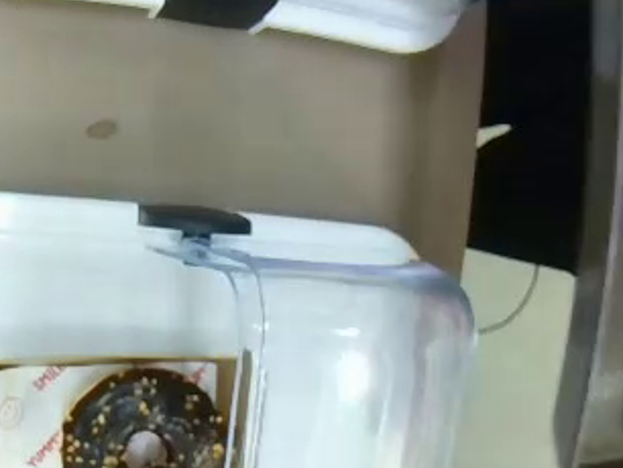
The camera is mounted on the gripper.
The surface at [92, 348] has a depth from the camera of 38 cm.
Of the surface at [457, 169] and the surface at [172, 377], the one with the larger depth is the surface at [457, 169].
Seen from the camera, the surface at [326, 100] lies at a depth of 44 cm.
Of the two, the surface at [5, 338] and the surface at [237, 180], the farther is the surface at [237, 180].
